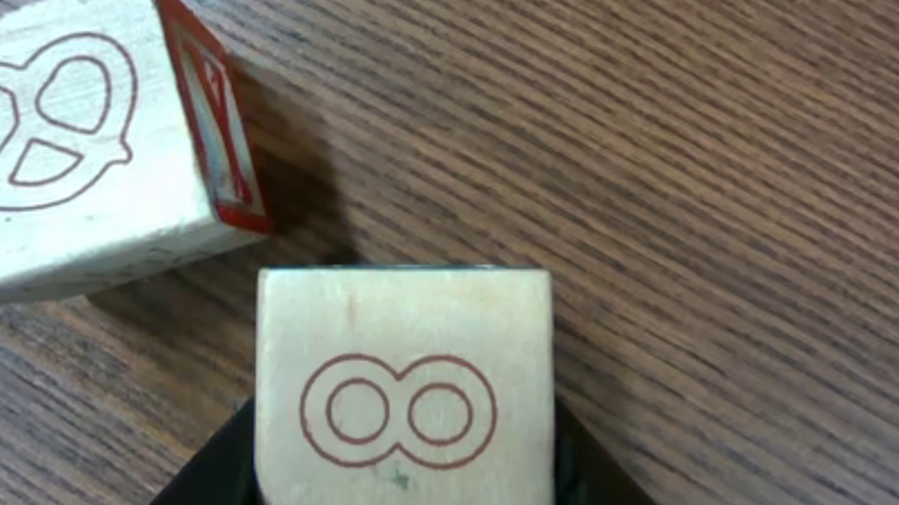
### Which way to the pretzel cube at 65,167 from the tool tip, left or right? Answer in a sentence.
Relative to the end effector, the pretzel cube at 65,167 falls on the left.

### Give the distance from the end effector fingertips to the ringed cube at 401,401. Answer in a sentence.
From the fingertips, the distance to the ringed cube at 401,401 comes to 2.7 centimetres.

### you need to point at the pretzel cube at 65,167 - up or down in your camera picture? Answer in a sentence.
For the fingers to point right at the pretzel cube at 65,167, the wrist-cam view says move up.

